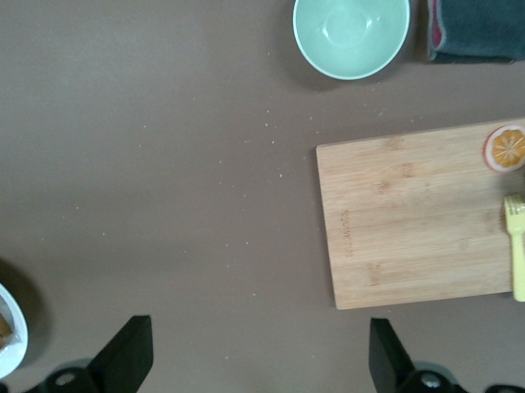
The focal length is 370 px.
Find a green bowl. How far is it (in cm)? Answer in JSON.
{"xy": [350, 14], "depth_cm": 41.3}
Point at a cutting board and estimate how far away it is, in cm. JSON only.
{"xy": [412, 200], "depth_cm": 47.3}
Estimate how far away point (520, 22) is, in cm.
40.3
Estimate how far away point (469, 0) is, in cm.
39.5
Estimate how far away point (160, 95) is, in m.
0.462
